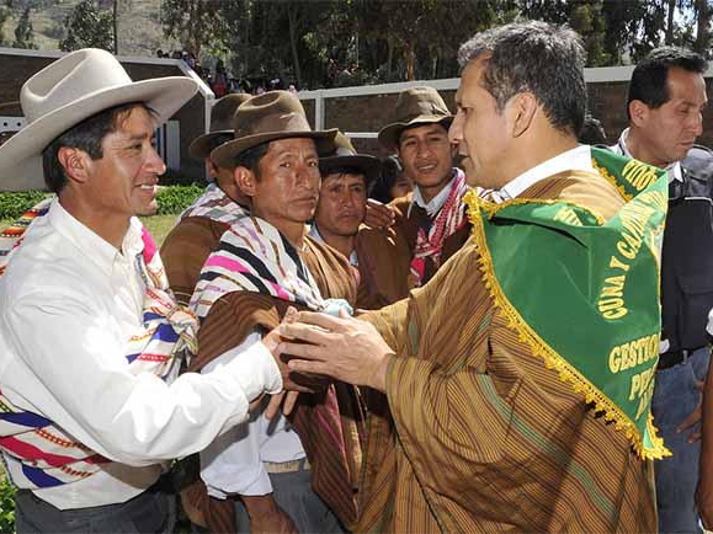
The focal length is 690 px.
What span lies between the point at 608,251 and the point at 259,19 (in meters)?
38.6

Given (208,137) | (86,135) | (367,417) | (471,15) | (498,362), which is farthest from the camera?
(471,15)

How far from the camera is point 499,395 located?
181 centimetres

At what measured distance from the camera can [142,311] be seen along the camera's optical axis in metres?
2.30

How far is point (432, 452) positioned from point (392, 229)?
7.12 feet

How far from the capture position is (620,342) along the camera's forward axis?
1784mm

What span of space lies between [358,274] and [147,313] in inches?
49.0

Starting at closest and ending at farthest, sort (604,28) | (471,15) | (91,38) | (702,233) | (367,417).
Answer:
1. (367,417)
2. (702,233)
3. (471,15)
4. (604,28)
5. (91,38)

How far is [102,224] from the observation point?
226 cm

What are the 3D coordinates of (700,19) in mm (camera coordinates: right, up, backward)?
(17010, 12287, -34481)

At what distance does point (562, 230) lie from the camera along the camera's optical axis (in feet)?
5.84

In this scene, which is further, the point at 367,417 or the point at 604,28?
the point at 604,28

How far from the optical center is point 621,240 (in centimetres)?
181

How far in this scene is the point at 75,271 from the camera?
2.02m

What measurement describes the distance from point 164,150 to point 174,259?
2759 centimetres

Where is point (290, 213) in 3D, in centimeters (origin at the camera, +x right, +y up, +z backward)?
(-27, 21, -278)

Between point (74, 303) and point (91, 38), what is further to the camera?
point (91, 38)

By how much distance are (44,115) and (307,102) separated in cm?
2021

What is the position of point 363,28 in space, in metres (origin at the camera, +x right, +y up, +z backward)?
(0.27, 8.75, -25.47)

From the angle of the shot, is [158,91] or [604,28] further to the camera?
[604,28]

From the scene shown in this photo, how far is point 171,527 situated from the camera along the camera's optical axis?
2551mm

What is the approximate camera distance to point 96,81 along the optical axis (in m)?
2.21

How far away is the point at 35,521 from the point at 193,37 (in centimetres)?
4799
